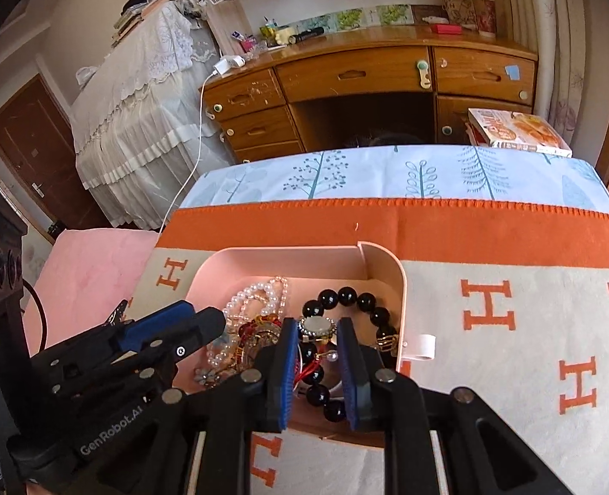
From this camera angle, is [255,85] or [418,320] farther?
[255,85]

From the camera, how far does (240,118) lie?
92.0 centimetres

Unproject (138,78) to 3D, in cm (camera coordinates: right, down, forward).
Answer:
(-78.4, -79.8, 84.7)

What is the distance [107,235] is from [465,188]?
41.16 inches

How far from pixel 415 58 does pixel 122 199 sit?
1.767m

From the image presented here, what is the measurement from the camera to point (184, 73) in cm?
86.0

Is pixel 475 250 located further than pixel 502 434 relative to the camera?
Yes

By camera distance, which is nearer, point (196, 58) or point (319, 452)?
point (319, 452)

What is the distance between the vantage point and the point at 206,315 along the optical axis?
0.136 metres

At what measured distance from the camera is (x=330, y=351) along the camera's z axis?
158 millimetres

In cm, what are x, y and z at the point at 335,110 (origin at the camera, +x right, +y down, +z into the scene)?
(12.7, -58.8, 100.3)

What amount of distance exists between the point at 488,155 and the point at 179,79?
3.781 ft

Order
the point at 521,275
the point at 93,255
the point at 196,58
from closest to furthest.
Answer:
the point at 521,275
the point at 93,255
the point at 196,58

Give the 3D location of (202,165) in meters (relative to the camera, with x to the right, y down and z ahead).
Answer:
(-0.460, -0.369, 1.073)

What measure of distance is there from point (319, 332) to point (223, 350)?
0.105 meters

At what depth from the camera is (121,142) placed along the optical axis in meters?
1.061

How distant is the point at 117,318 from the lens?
0.499m

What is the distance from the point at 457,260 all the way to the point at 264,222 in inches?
8.23

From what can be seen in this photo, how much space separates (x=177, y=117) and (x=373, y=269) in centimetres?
107.7

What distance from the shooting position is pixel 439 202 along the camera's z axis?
0.236 metres

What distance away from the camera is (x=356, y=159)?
324 mm

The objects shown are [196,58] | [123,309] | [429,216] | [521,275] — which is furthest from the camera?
[196,58]

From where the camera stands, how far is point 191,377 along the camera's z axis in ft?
0.626
